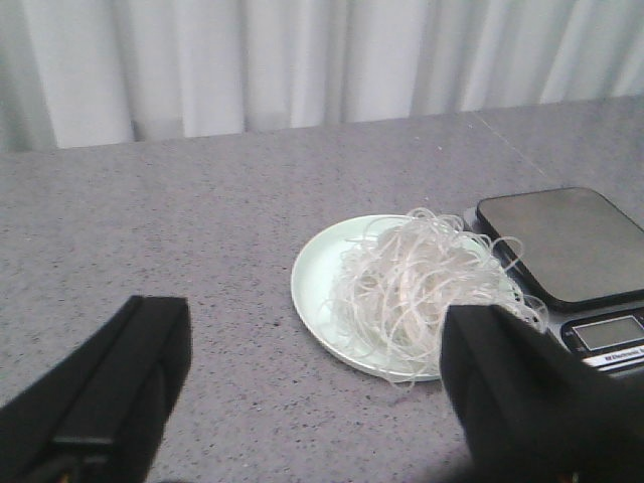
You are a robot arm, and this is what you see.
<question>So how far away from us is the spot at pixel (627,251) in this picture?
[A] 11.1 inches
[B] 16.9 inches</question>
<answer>B</answer>
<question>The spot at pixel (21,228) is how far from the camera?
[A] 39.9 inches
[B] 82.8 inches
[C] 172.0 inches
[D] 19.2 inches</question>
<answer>D</answer>
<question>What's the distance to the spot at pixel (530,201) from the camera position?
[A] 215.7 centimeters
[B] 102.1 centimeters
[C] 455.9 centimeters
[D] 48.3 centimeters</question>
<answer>D</answer>
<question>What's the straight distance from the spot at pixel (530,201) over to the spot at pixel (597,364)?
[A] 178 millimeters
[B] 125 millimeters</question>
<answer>A</answer>
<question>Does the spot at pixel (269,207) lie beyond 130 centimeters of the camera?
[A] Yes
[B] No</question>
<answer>B</answer>
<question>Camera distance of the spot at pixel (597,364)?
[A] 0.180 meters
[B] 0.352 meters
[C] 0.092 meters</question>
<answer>B</answer>
